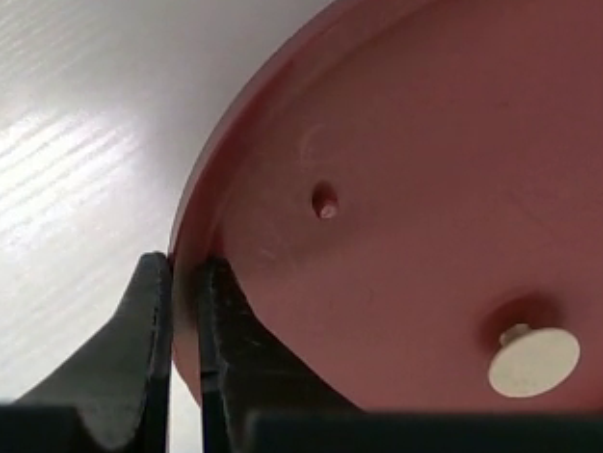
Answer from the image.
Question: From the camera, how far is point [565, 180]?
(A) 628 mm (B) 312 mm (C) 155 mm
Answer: (C)

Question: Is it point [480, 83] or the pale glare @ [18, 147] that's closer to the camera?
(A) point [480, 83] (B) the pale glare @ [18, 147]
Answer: (A)

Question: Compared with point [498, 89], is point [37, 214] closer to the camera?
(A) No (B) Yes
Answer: (A)

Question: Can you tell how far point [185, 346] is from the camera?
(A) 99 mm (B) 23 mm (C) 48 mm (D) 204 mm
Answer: (A)

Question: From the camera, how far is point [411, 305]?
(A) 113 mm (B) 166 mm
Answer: (B)

